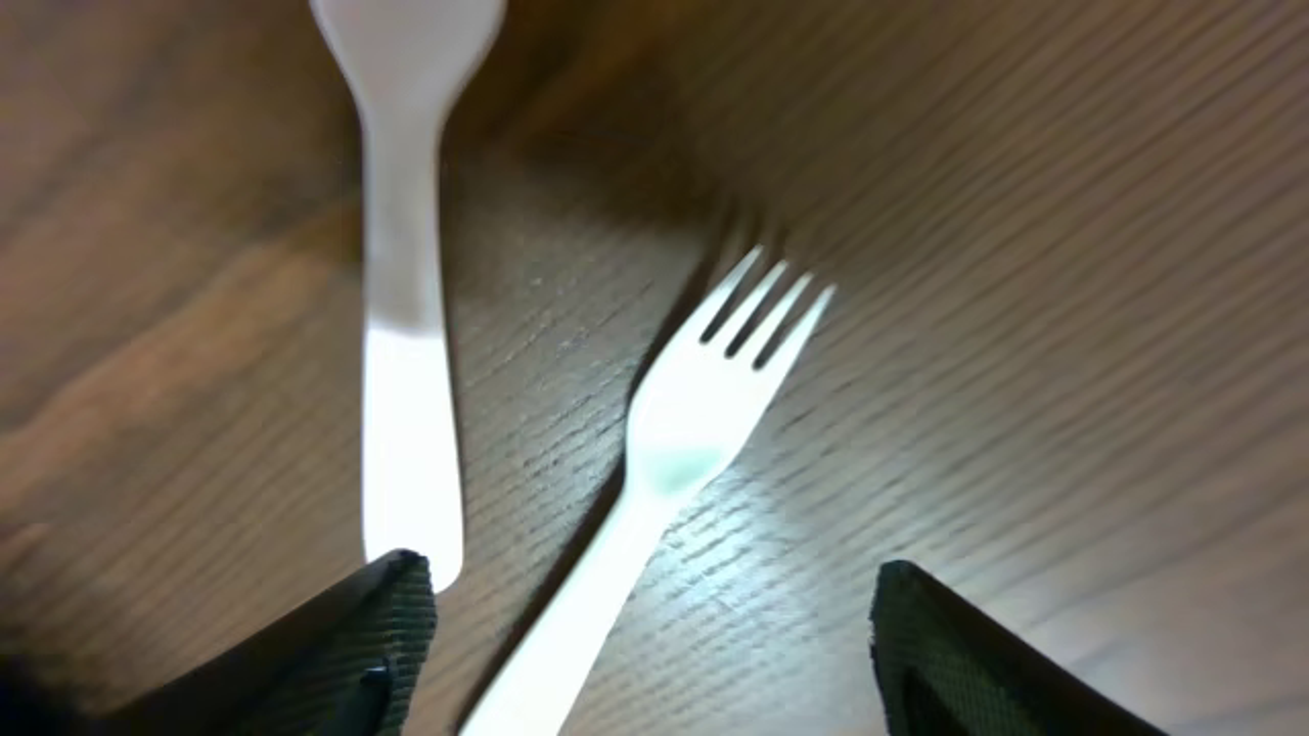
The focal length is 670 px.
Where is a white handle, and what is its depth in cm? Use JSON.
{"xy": [524, 704], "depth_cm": 17.3}
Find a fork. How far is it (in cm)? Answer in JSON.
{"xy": [706, 389], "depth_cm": 14.3}
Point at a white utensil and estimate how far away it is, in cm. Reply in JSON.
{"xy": [412, 43], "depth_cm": 12.0}
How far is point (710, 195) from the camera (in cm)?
12.9
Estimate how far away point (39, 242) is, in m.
0.13
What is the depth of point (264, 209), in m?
0.13
